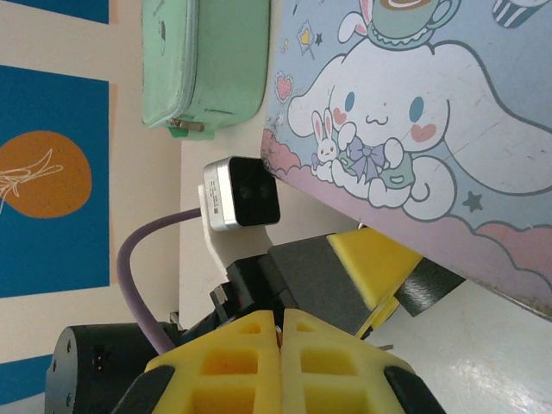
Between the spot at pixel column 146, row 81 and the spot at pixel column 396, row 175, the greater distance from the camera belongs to the spot at pixel column 146, row 81.
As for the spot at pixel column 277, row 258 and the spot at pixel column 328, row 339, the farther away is the spot at pixel column 277, row 258.
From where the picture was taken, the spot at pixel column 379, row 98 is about 128 mm away.
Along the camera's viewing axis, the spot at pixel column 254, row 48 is 349 mm out.
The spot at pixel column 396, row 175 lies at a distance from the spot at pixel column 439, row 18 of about 51 mm.
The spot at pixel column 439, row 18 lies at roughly 105 mm from the camera.
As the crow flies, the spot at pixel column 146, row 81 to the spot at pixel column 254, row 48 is 229 mm.
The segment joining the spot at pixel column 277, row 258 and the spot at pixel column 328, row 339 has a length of 91 mm.
